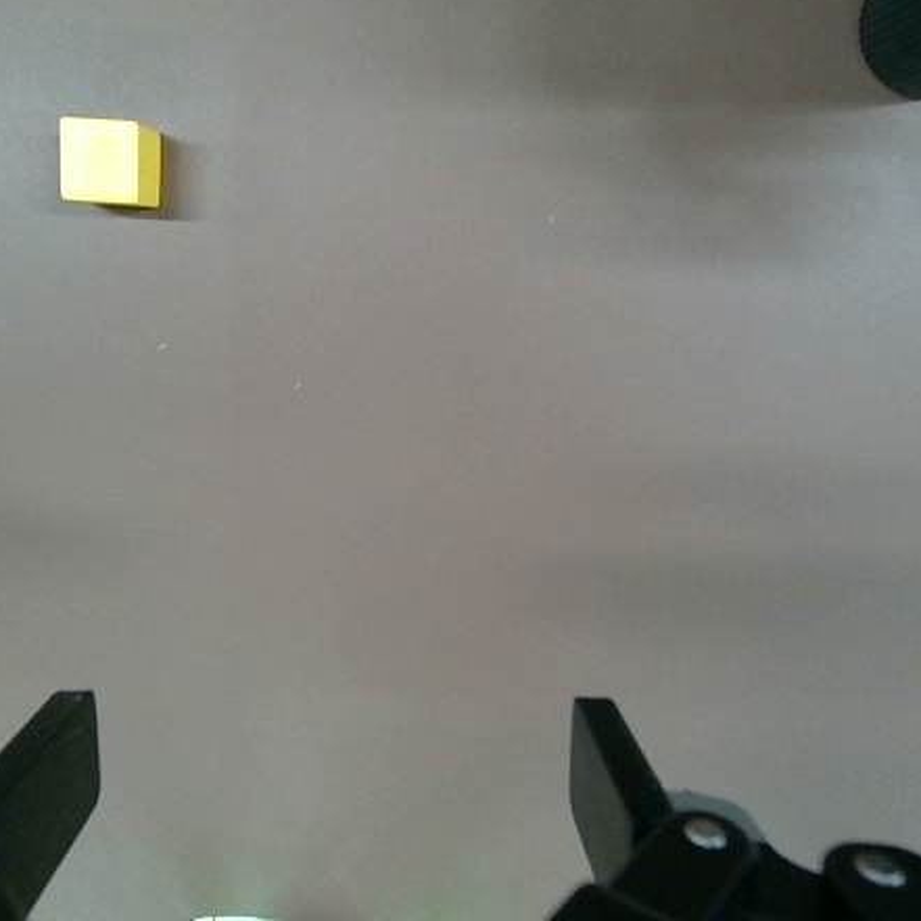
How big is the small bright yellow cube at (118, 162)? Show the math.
Real size ≈ 6.1 cm
Opposite edges: (62, 160), (160, 164)
Size in pixels = √((160 − 62)² + (164 − 160)²) = 98 px
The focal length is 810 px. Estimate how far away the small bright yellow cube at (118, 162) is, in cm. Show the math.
Distance = focal length × real size ÷ size in pixels = 810 × 6.1 ÷ 98 = 50.4 cm
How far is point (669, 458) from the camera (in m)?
0.575
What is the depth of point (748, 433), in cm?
57.0
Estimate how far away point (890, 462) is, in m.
0.571
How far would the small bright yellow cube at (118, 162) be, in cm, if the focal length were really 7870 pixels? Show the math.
Distance = focal length × real size ÷ size in pixels = 7870 × 6.1 ÷ 98 = 489.9 cm
